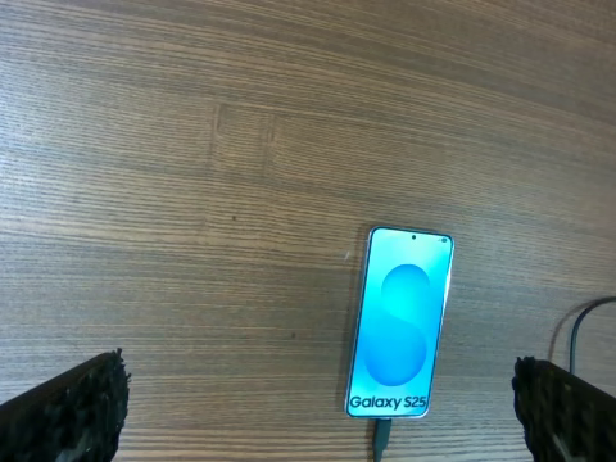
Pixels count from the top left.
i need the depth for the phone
around 12.3 in

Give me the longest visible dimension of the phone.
around 5.7 in

